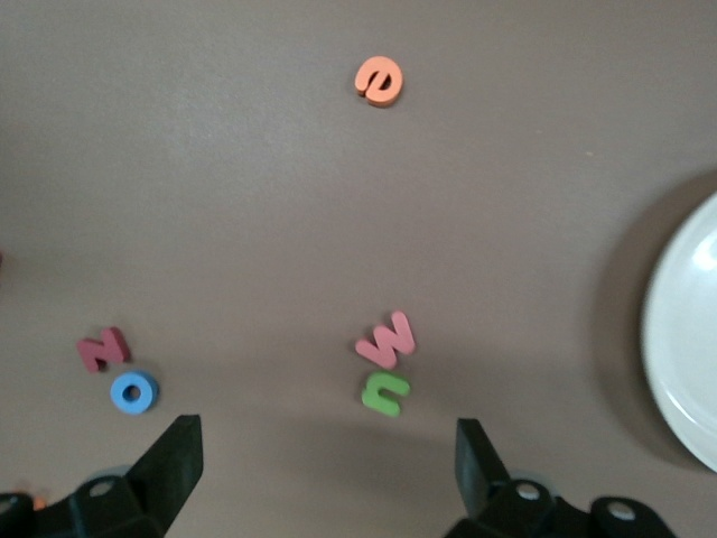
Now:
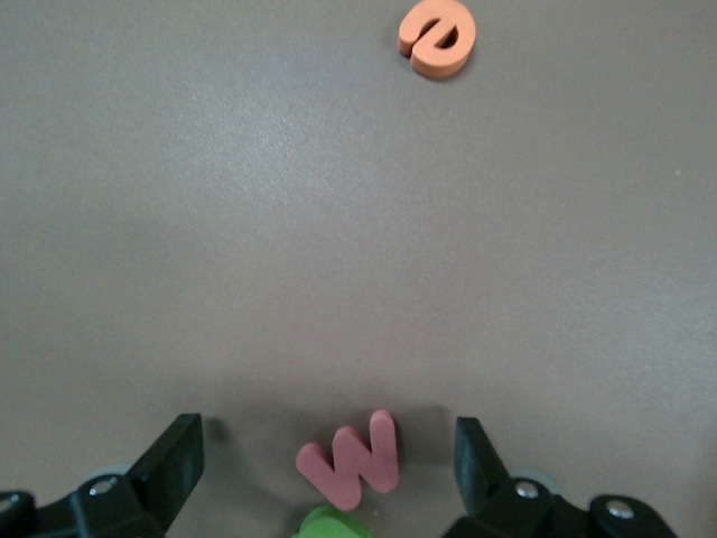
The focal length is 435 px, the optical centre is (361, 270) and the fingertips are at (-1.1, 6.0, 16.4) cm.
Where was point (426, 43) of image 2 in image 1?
[373, 88]
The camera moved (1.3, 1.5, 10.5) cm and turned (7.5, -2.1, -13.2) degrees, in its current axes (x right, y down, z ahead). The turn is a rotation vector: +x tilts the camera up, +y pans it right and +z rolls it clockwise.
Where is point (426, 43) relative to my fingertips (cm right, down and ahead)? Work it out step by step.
Same point in image 1: (373, 88)
Lens distortion: small
Without the rotation = (373, 88) rotated by (-7.5, 2.1, 13.2) degrees = (421, 160)
Shift in y = 160 - 43 = 117 px
Pixels from centre = 160 - 270 = -110 px
Depth = (focal length * move down - pixels from centre * move ahead) / shift = (435 * 1.5 - (-110) * 10.5) / 117 = (652.5 - (-1155)) / 117 = 1807.5 / 117 = 15.4 cm
Right of the camera = (x - centre x) * depth / focal length = (426 - 361) * 15.4 / 435 = 2.3 cm
Down from the camera = (y - centre y) * depth / focal length = (43 - 270) * 15.4 / 435 = -8.0 cm
From the fingertips = (right, down, depth) - fingertips = (2.3, -8.0, 15.4) - (-1.1, 6.0, 16.4) = (3.4, -14.0, -1.0) cm
Between the fingers? no
